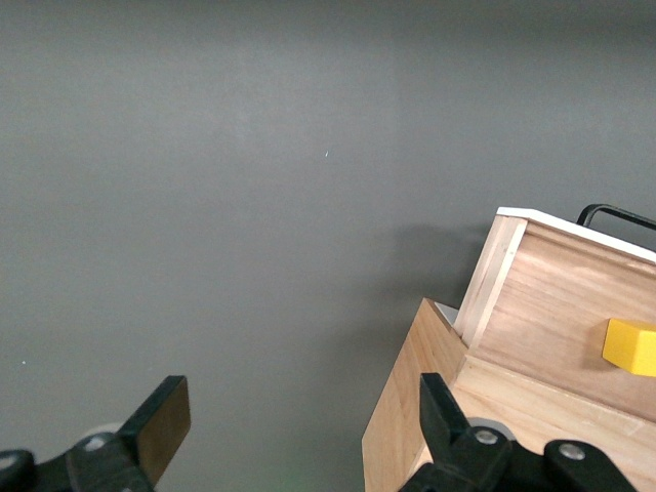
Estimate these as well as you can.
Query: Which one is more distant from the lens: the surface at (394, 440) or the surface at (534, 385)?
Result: surface at (394, 440)
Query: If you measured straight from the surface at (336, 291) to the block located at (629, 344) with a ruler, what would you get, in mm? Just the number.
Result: 361
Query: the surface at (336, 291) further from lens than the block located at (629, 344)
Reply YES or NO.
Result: YES
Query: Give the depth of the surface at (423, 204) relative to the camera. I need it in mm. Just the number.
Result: 570
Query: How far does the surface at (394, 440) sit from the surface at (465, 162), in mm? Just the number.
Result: 383
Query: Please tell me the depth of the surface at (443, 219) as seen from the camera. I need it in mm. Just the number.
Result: 573
